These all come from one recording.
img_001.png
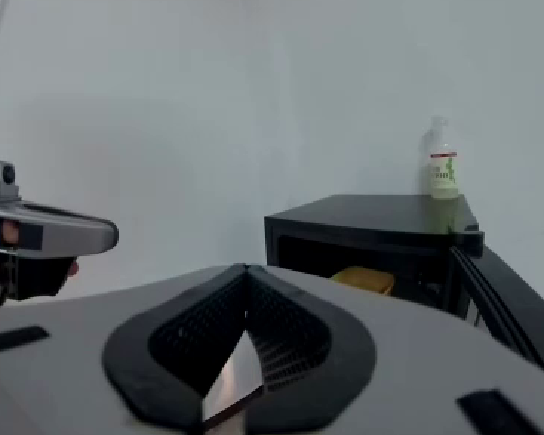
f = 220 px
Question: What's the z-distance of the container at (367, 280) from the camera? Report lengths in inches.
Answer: 19.4

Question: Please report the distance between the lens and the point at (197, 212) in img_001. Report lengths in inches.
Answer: 29.4

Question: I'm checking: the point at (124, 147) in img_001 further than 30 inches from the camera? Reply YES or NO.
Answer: NO

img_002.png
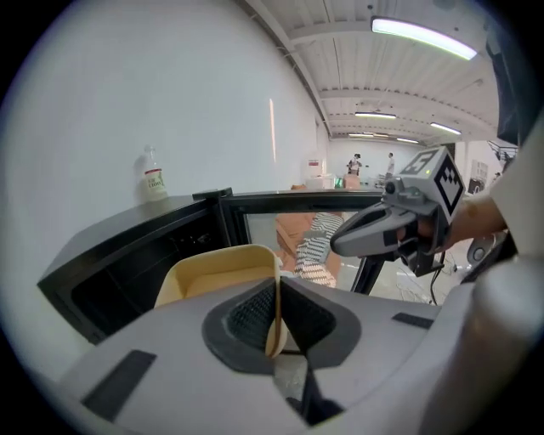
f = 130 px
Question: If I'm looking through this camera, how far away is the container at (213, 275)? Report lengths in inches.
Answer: 6.0

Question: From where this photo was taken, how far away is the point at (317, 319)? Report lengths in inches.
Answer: 2.4

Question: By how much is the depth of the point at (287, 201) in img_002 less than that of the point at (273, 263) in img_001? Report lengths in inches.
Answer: 10.3

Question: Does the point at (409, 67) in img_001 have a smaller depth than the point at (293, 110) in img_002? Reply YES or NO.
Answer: YES

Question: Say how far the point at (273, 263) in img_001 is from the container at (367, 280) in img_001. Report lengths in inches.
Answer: 8.2

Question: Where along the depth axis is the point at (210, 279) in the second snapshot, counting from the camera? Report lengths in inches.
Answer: 5.9

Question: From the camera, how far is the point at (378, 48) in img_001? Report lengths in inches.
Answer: 20.5

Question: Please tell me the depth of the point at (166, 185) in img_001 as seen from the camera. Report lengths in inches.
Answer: 25.8

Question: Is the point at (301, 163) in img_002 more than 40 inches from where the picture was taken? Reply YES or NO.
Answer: YES

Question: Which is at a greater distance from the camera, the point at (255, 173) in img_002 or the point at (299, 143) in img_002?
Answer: point at (299, 143) in img_002

